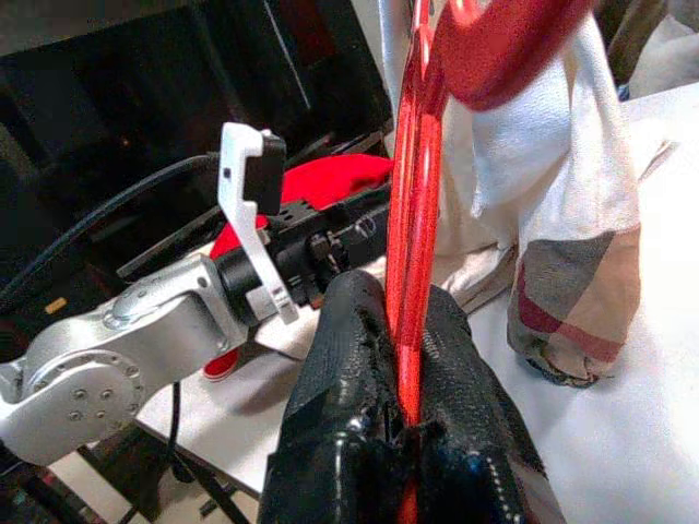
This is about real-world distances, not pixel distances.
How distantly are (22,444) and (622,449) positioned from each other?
0.28 meters

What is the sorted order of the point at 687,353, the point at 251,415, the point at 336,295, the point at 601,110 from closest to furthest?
the point at 336,295 → the point at 601,110 → the point at 687,353 → the point at 251,415

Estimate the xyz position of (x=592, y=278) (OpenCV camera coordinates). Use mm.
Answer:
(104, 8, 187)

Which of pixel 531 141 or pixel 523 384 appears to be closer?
pixel 531 141

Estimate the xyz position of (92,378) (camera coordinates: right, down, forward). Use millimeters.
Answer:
(-130, 60, 217)

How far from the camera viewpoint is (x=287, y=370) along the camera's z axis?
394 millimetres

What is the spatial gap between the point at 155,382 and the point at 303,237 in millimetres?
115

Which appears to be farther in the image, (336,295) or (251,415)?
(251,415)

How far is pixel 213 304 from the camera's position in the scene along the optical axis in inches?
9.67

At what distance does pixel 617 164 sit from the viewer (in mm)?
165

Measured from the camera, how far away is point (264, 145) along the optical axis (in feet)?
0.72

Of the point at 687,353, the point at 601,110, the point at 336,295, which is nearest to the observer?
the point at 336,295

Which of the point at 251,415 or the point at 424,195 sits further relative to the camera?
the point at 251,415

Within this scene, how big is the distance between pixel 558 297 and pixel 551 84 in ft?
0.31

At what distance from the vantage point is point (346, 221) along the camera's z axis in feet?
0.90

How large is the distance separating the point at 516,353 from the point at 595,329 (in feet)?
0.24

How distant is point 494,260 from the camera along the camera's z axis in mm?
321

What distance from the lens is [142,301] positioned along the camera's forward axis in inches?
9.44

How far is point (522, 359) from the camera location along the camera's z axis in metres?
0.27

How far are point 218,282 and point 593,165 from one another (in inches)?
7.75

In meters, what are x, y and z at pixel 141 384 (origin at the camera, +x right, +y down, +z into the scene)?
(-0.113, 0.068, 0.235)

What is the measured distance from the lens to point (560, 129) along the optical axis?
175mm

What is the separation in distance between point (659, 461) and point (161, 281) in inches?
10.24
